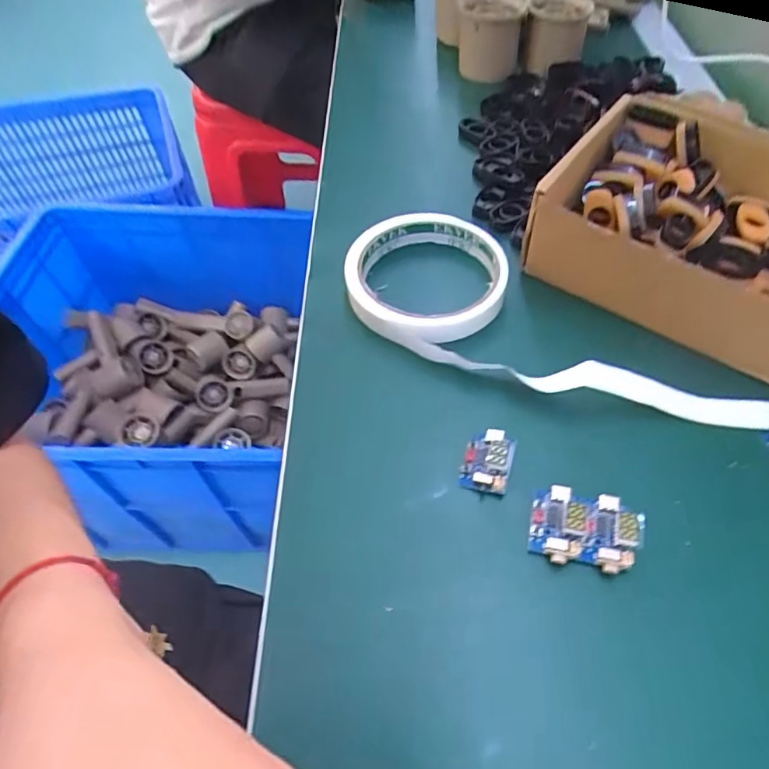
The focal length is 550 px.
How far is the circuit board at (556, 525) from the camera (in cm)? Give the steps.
Opposite edges: (560, 485), (560, 565)
Physical size ≈ 3.5 cm
Apparent size = 565 - 485 = 80 px
Distance from the camera = focal length · physical size / apparent size = 550 · 3.5 / 80 = 24.1 cm
